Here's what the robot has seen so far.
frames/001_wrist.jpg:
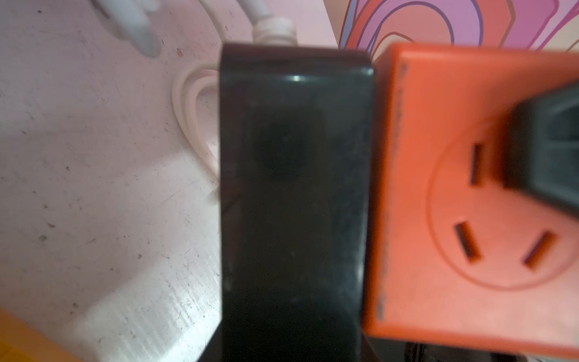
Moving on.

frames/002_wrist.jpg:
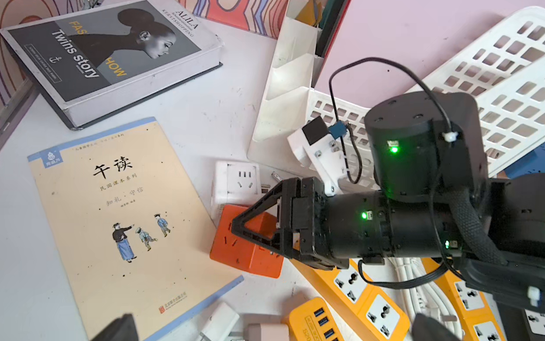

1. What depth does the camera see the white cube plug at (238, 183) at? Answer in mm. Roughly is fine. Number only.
357
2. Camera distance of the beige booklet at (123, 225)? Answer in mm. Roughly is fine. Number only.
349
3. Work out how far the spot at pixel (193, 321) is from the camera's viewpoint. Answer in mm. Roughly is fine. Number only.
318
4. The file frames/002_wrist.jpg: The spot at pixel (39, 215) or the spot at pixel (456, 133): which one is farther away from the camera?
spot at pixel (39, 215)
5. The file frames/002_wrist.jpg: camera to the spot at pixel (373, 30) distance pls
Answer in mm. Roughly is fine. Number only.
362
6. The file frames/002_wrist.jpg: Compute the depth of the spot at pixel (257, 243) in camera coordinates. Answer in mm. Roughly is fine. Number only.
291
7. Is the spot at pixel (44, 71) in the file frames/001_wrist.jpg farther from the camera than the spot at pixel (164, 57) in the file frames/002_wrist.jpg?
nope
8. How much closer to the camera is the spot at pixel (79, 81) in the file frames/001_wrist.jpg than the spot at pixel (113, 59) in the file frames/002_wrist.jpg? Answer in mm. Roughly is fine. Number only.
309
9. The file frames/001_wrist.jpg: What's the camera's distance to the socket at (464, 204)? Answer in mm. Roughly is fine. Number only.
53
